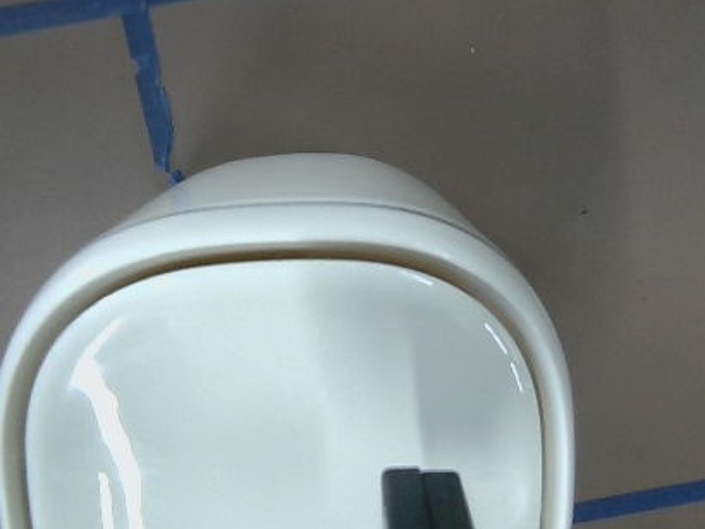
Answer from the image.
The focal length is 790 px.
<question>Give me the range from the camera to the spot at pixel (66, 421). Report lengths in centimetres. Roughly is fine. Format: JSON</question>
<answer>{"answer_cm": 18}</answer>
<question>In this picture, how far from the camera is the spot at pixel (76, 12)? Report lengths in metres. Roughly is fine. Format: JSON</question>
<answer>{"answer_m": 0.28}</answer>
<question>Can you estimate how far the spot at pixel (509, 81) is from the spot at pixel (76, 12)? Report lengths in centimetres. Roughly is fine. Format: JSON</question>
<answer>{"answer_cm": 16}</answer>
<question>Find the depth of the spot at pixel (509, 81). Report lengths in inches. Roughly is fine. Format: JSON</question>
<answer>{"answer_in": 11}</answer>
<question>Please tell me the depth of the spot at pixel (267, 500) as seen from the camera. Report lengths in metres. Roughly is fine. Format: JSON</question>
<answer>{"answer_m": 0.19}</answer>
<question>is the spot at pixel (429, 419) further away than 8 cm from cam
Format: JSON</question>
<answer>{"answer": true}</answer>
